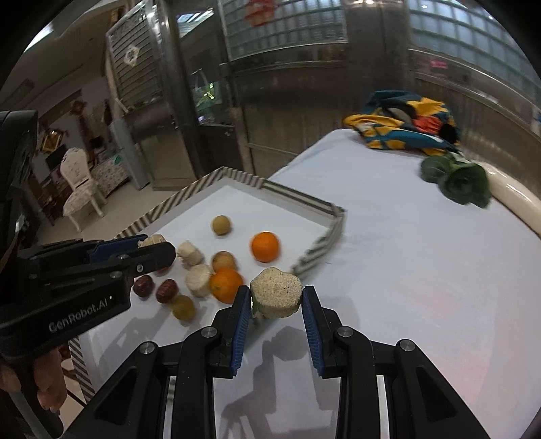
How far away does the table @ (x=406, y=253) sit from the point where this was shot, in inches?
Around 8.1 in
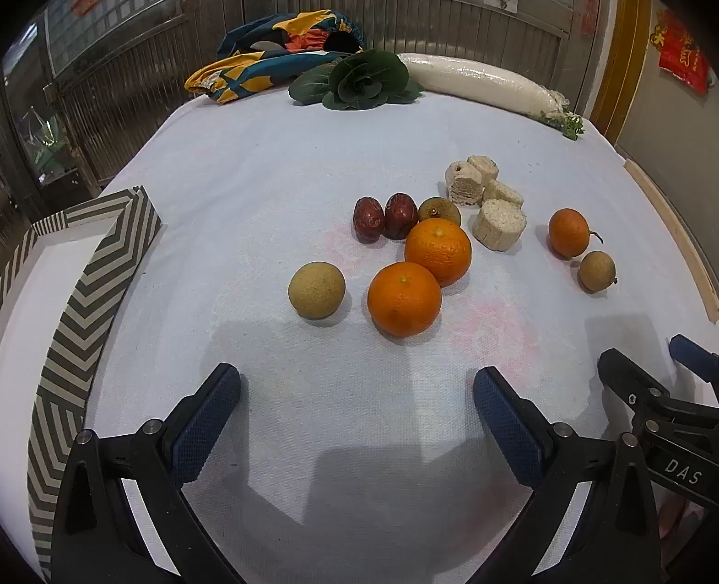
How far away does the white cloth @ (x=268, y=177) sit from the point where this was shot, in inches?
Around 7.7 in
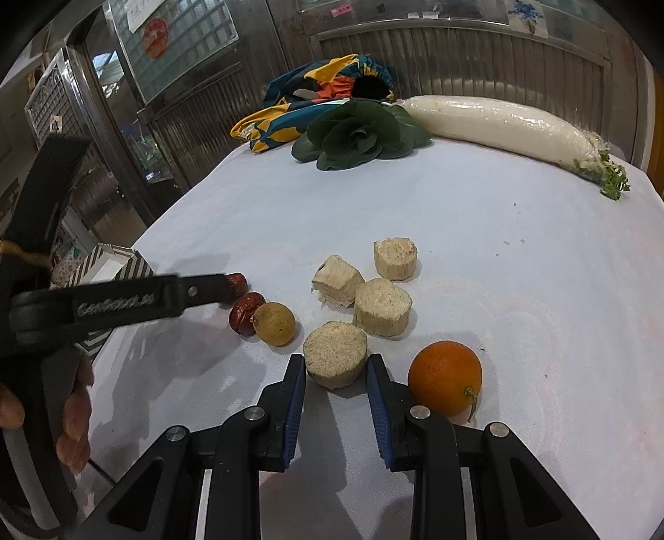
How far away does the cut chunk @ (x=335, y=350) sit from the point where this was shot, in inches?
Around 4.5 in
